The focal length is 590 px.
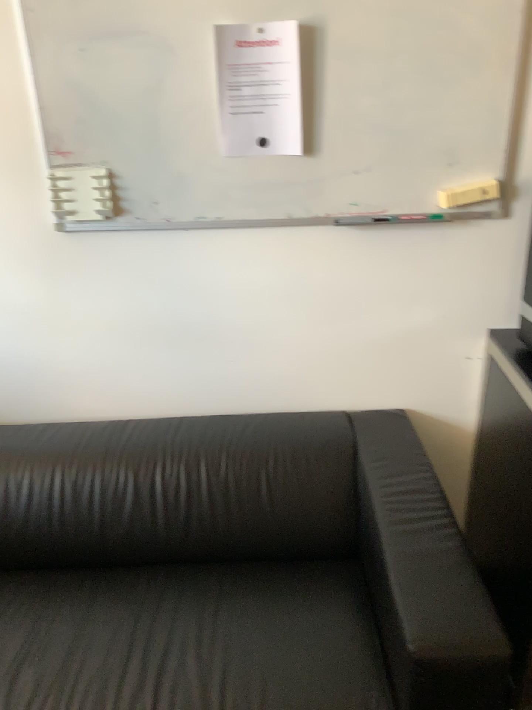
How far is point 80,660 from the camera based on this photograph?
1311 mm

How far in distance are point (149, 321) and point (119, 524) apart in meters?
0.58

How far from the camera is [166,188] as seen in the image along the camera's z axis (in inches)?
61.4

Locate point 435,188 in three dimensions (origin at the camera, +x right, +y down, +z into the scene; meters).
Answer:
(0.44, -0.41, 1.53)

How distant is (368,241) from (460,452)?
76 cm

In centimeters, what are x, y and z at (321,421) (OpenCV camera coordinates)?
(18, 23, 182)

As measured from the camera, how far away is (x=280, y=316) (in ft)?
5.64

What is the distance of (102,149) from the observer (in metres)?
1.52

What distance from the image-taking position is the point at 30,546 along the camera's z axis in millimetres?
1647

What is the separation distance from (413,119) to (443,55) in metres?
0.15

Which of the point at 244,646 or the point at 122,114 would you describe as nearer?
the point at 244,646

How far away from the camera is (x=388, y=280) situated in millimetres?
1661

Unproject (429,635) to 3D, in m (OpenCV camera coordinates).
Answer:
(0.30, 0.53, 1.08)

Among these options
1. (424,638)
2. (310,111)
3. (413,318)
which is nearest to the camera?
(424,638)

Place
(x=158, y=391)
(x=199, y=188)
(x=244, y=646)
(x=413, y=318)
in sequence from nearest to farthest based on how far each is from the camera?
(x=244, y=646) < (x=199, y=188) < (x=413, y=318) < (x=158, y=391)

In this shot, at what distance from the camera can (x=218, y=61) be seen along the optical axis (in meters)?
1.42

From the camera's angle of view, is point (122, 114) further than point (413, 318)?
No

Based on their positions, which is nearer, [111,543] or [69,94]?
[69,94]

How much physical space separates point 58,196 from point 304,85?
0.71 metres

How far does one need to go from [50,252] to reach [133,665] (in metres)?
1.08

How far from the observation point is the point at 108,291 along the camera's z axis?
1704mm

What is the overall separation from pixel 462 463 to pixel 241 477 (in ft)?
2.50

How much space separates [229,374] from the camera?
1807mm
